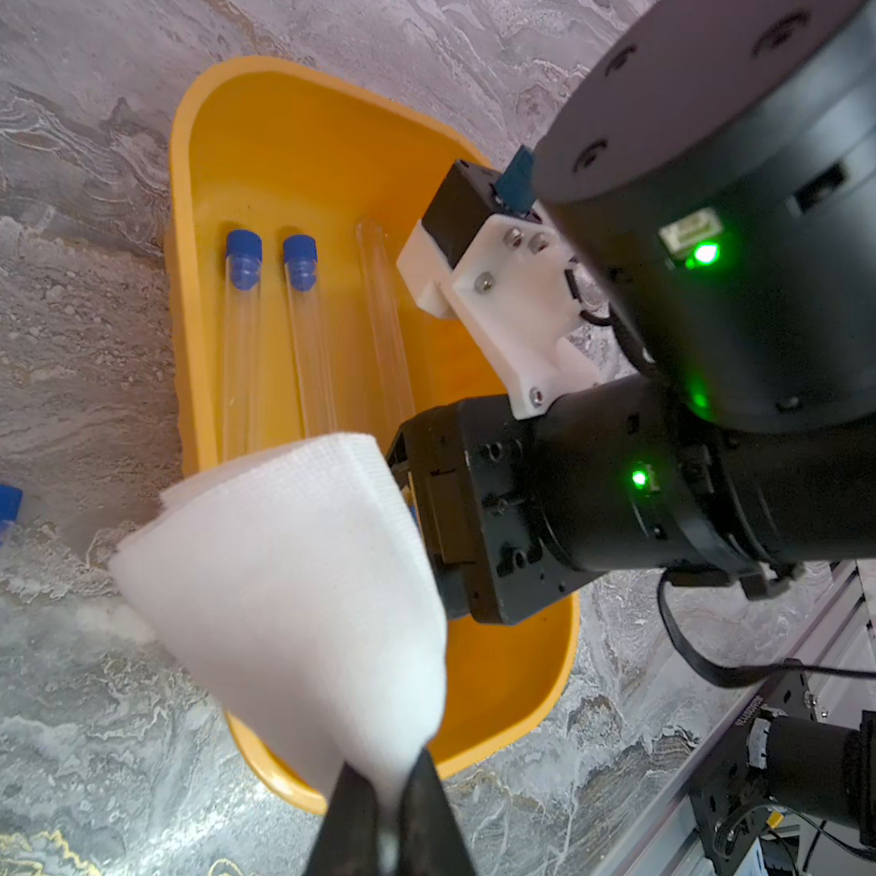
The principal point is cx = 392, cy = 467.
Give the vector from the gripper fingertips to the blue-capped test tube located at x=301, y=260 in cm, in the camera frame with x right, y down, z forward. -4.0, -13.9, 15.5
